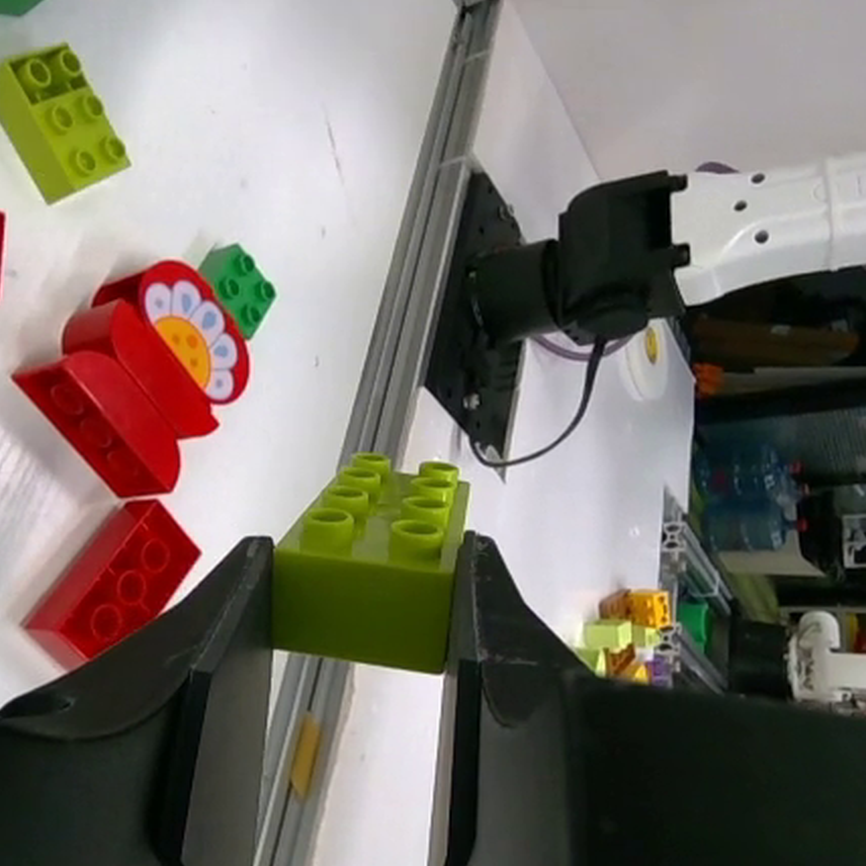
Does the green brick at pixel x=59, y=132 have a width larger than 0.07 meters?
No.

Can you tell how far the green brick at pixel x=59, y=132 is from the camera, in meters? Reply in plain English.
I'd say 0.29 meters.

